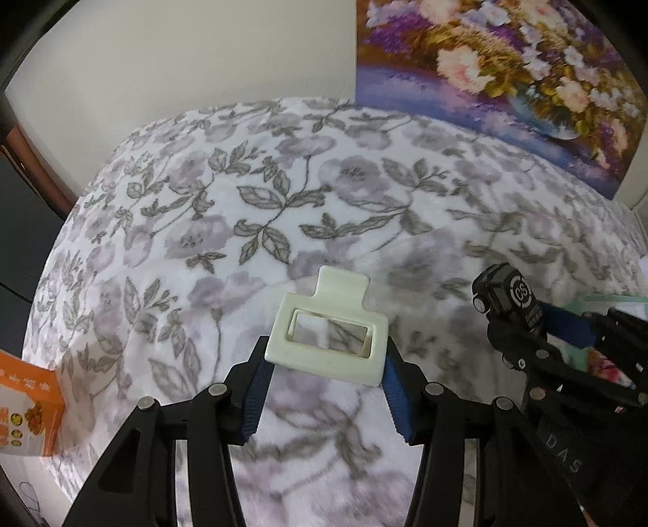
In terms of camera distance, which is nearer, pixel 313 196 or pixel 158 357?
pixel 158 357

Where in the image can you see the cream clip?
(328, 343)

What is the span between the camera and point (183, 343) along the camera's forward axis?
0.575 ft

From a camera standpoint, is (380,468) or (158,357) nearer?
(380,468)

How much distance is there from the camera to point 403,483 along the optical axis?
4.94 inches

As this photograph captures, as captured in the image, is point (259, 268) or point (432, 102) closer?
point (259, 268)

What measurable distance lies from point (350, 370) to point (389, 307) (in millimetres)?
90

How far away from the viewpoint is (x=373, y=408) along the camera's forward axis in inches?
5.99

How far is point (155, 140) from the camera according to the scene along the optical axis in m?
0.32

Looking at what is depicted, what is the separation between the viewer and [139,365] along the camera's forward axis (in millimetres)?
167

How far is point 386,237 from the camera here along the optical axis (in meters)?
0.21

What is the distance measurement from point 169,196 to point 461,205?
330mm

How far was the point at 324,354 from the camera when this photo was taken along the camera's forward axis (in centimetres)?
10.4

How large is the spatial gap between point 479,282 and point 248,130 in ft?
1.08

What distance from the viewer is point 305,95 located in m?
0.32

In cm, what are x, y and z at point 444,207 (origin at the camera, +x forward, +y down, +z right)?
(21.7, -7.0, 12.0)

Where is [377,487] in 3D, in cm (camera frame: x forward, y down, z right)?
(12.6, 14.7, 3.8)

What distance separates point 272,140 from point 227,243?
0.16 metres
